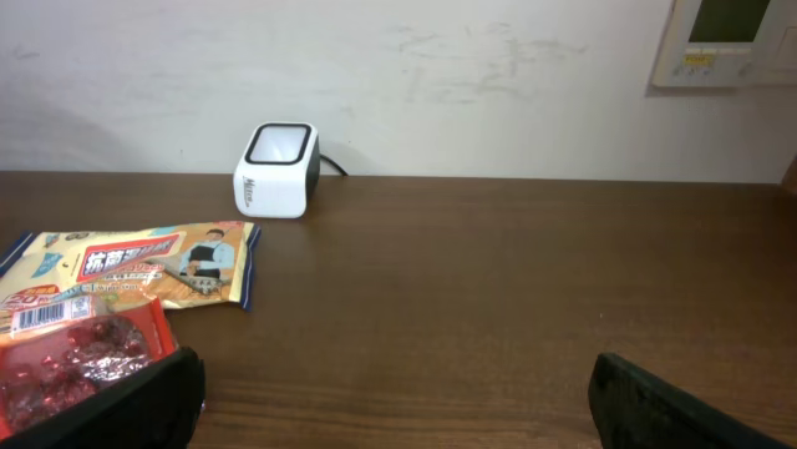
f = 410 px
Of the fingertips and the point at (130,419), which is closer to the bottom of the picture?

the point at (130,419)

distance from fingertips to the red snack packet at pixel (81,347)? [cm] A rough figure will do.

~27 cm

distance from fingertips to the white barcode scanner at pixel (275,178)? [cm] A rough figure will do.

~43 cm

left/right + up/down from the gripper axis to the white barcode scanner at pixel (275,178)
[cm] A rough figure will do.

15 cm to the left, 8 cm down

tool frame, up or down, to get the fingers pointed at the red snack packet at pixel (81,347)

down

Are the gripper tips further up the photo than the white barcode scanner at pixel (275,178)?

no

